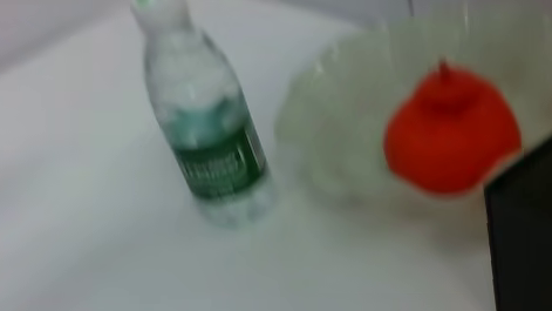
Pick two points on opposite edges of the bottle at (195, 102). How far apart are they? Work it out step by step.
Physical size ≈ 5.7 cm
Opposite edges: (157, 118), (239, 85)
Apparent size = √((239 − 157)² + (118 − 85)²) = 88 px
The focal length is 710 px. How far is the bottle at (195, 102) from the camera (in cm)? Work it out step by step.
Distance from the camera = focal length × physical size ÷ apparent size = 710 × 5.7 ÷ 88 = 46.0 cm
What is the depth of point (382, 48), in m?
0.548
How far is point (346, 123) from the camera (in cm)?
53.3
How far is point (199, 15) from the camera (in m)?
0.780
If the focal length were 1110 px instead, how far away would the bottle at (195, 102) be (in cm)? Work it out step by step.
Distance from the camera = focal length × physical size ÷ apparent size = 1110 × 5.7 ÷ 88 = 71.9 cm
